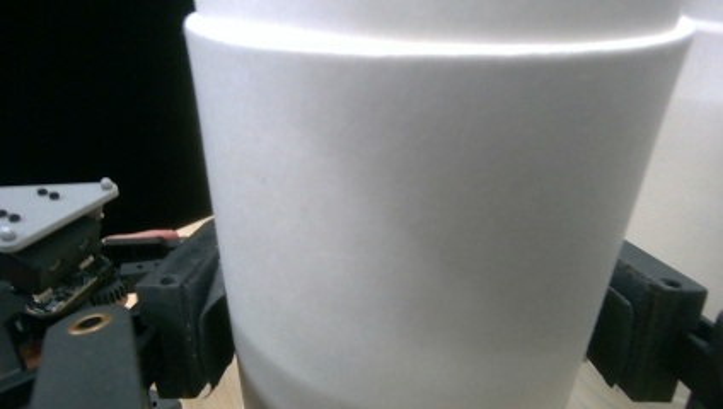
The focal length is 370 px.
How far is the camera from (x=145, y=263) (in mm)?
246

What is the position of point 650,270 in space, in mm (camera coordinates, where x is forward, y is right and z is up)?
(70, 55, -12)

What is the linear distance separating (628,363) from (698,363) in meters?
0.010

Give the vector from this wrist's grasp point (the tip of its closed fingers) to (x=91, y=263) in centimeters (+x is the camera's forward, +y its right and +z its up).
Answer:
(10.9, -17.1, -2.9)

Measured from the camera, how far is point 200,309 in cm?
6.8

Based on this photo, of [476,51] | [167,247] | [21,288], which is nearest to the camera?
[476,51]

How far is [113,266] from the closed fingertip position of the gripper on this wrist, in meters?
0.208

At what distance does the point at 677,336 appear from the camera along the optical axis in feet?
0.222

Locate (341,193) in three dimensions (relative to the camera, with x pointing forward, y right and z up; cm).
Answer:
(4.3, -0.2, 0.1)

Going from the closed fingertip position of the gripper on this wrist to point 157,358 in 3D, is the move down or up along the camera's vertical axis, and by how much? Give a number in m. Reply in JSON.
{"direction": "down", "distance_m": 0.021}

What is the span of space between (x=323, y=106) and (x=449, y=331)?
1.32 inches

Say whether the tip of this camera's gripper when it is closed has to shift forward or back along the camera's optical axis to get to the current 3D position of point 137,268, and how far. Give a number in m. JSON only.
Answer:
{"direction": "forward", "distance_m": 0.126}

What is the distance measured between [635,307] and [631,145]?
0.132ft

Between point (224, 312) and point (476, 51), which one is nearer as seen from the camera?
point (476, 51)

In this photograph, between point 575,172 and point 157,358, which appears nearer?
point 575,172

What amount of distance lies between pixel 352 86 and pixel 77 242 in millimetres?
227

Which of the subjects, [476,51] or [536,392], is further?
[536,392]

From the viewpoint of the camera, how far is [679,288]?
6.5 cm

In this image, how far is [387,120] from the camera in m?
0.038

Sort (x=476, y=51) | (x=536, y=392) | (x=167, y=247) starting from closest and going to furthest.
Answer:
(x=476, y=51) < (x=536, y=392) < (x=167, y=247)

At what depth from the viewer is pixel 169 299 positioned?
64 millimetres

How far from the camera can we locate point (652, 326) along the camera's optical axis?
67 millimetres

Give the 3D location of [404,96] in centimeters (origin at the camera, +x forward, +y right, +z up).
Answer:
(3.7, 0.4, 1.1)

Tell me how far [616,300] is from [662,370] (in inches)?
0.59

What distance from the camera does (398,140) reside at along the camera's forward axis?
39 mm

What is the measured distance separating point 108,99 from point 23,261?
0.426m

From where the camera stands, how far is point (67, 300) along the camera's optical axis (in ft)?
0.674
